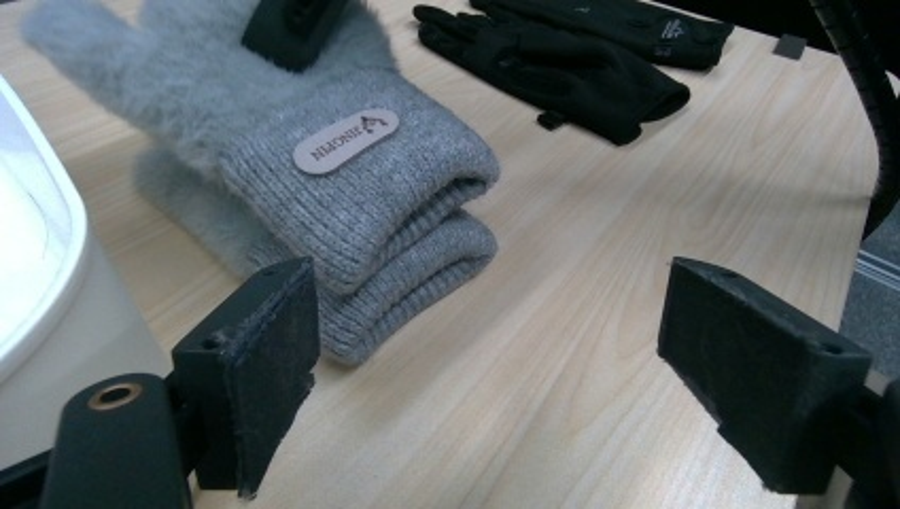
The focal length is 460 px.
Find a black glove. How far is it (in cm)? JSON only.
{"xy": [582, 79], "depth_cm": 31.1}
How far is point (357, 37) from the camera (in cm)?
17.8
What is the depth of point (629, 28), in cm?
37.4
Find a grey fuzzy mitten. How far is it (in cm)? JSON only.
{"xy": [236, 111], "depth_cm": 15.7}
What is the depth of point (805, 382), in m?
0.064
